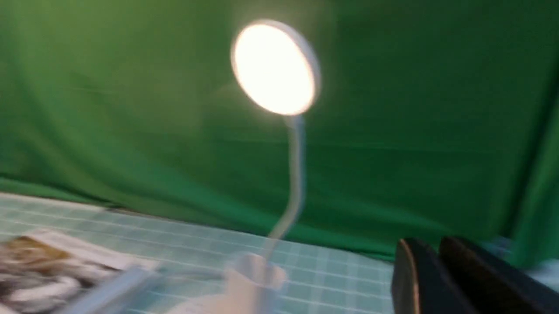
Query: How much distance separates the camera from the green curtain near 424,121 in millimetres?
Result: Approximately 592 millimeters
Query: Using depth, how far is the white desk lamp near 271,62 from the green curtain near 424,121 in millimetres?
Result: Approximately 342 millimeters
